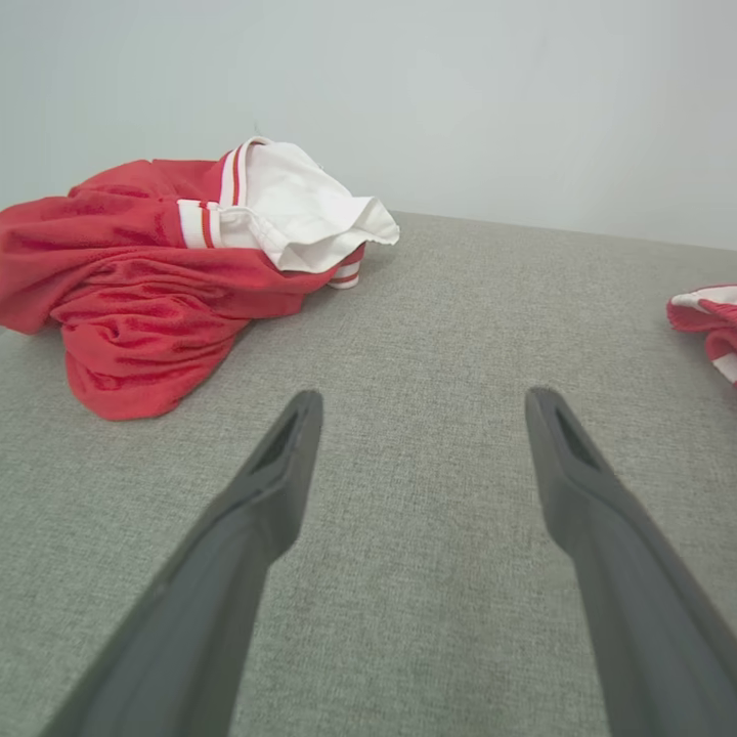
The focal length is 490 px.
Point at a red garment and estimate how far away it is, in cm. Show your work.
Position in the image: (152, 300)
Opposite edges: (62, 196), (224, 356)
Apparent span = √((224 - 62)² + (356 - 196)²) = 228 px
Actual span ≈ 10.3 cm
Depth = focal length × actual span / apparent span = 490 × 10.3 / 228 = 22.1 cm
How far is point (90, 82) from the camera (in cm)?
57.5
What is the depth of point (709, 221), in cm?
55.4
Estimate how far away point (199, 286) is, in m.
0.236
